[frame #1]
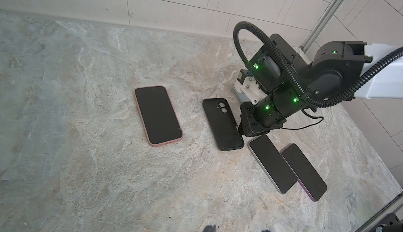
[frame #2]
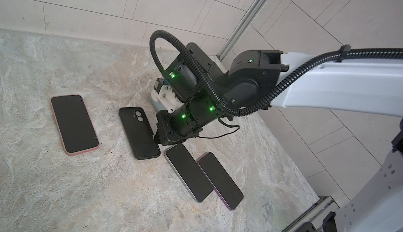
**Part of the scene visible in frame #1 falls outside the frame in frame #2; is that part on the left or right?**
Left.

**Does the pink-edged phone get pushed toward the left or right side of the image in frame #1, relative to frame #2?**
Right.

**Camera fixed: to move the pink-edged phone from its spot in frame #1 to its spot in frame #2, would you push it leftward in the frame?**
Yes.

